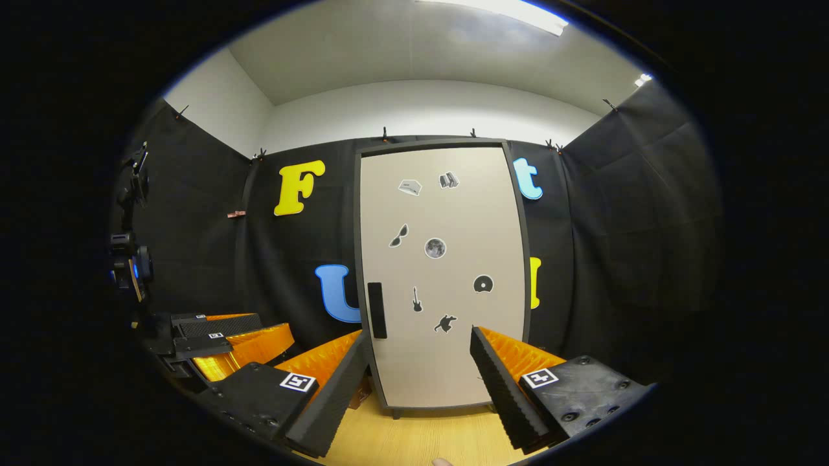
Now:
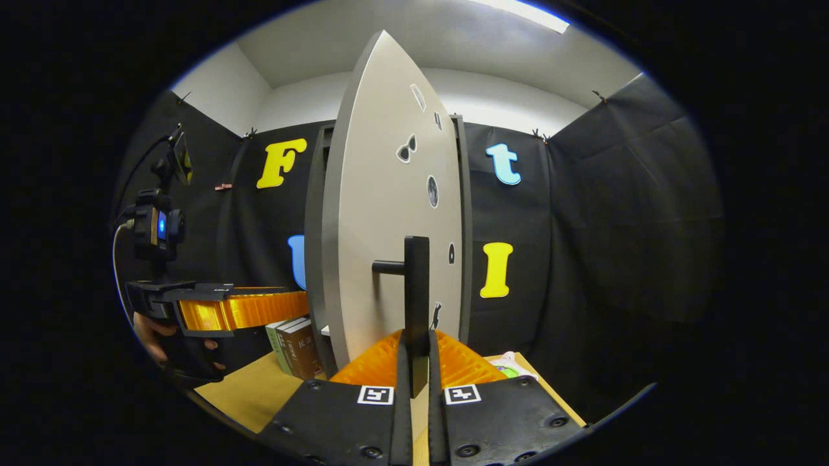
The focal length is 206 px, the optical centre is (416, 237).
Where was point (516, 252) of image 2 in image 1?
[544, 265]
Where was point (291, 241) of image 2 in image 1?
[319, 271]
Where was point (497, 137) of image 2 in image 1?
[515, 151]
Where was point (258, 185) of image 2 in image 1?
[275, 212]
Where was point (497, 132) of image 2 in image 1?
[514, 146]
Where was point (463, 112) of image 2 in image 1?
[479, 128]
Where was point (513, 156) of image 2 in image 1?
[533, 170]
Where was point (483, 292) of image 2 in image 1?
hidden
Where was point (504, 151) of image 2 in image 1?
[525, 166]
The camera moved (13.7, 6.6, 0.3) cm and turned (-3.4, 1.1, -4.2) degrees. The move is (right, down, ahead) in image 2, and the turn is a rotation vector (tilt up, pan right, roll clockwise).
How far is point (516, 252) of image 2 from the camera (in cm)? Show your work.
Match in image 1: (544, 265)
Lens distortion: too large to triangulate
Depth ≈ 91.5 cm
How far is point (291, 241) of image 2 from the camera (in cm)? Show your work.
Match in image 1: (319, 271)
Lens distortion: too large to triangulate
Depth ≈ 84.7 cm
